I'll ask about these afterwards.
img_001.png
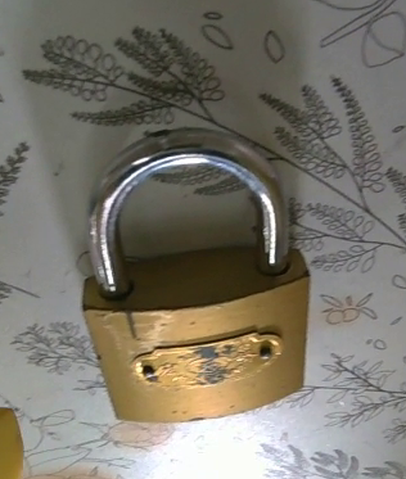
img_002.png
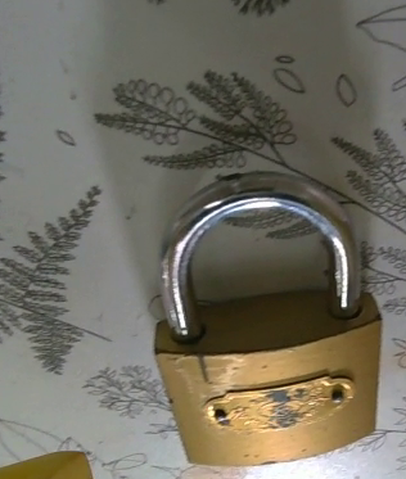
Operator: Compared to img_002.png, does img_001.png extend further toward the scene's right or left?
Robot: right
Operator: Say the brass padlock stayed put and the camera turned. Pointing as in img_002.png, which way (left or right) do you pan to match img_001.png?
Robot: right
